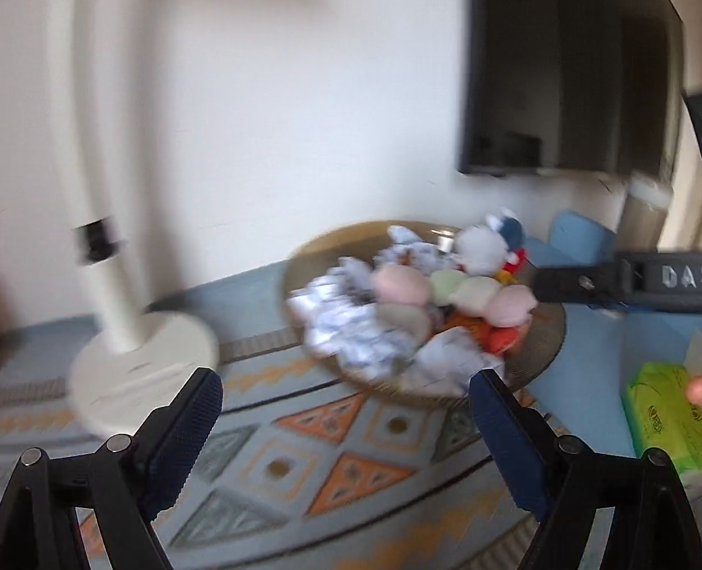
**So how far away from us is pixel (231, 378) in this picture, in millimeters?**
Approx. 300 millimetres.

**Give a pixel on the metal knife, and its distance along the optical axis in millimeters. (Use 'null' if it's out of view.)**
null

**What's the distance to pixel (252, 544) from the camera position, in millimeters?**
Approx. 175 millimetres.

